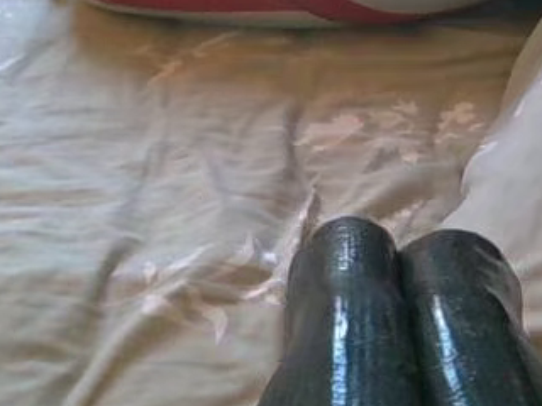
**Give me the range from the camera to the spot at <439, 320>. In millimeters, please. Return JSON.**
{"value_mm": 68}

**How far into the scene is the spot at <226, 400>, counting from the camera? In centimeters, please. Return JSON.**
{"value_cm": 40.6}

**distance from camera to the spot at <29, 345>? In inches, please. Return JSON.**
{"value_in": 17.6}

